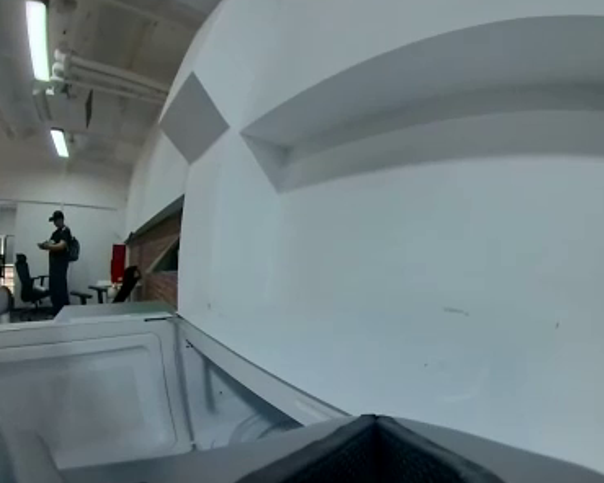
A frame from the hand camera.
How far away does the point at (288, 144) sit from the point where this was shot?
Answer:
Seen from the camera, the point at (288, 144) lies at a depth of 0.806 m.
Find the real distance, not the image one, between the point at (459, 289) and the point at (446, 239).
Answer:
The vector from the point at (459, 289) to the point at (446, 239) has a length of 0.097 m.
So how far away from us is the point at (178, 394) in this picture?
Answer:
The distance between the camera and the point at (178, 394) comes out to 0.361 m.
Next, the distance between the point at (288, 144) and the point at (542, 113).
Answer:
The distance from the point at (288, 144) to the point at (542, 113) is 0.680 m.
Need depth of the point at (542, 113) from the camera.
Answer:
The point at (542, 113) is at a depth of 0.283 m.
